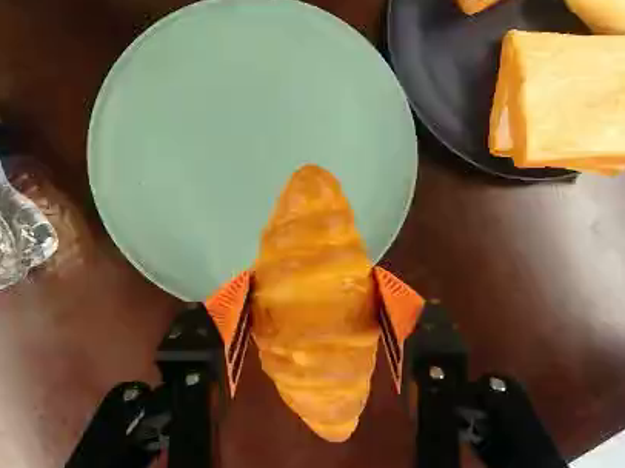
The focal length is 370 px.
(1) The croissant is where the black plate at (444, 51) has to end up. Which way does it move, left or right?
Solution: Left
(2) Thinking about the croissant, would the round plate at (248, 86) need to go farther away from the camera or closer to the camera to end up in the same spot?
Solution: Closer
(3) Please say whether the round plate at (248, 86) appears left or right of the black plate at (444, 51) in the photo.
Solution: Left
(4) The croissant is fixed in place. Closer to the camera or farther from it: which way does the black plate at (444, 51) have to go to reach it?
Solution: Closer
